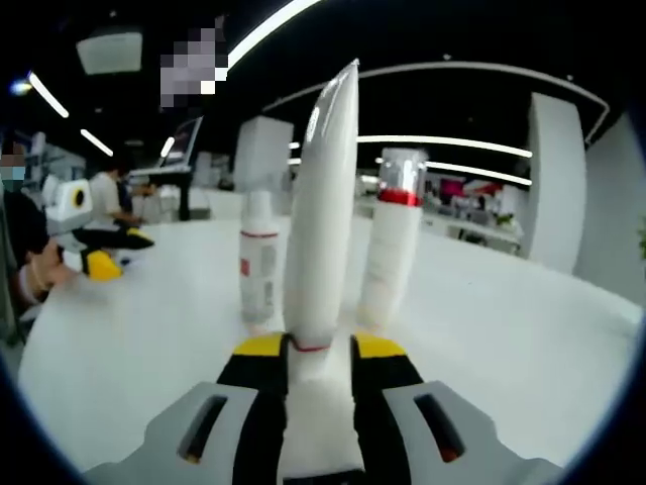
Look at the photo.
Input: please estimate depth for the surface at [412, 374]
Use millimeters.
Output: 68 millimeters.
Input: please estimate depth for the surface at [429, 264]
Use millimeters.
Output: 430 millimeters.
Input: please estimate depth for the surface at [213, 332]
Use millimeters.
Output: 177 millimeters.
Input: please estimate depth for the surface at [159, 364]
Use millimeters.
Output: 113 millimeters.
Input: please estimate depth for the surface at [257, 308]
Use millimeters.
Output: 191 millimeters.
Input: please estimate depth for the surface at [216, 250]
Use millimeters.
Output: 424 millimeters.
